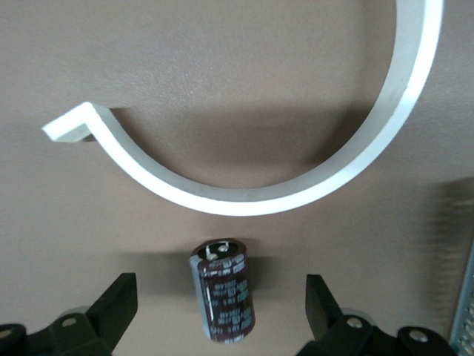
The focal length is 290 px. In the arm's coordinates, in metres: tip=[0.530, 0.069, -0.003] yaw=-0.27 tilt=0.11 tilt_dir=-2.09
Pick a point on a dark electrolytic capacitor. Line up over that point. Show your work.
Dark electrolytic capacitor: at (218, 262)
Going straight down, the gripper lands at: (221, 289)
Error right in the image ~ 0.001 m
Error up in the image ~ 0.026 m
Image right, in the arm's axes = (cos(yaw), sin(yaw)) = (cos(-0.27), sin(-0.27)) = (0.964, -0.267)
Image up, in the arm's axes = (-sin(yaw), cos(yaw)) = (0.267, 0.964)
Move = error right * image right + error up * image up = 0.001 * (0.964, -0.267) + 0.026 * (0.267, 0.964) = (0.008, 0.025) m
Goal = tip + move = (0.530, 0.069) + (0.008, 0.025) = (0.538, 0.094) m
Length of the move = sqrt(0.008**2 + 0.025**2) = 0.026 m
Already lined up (within 0.02 m)? 0.026 >= 0.02, so no
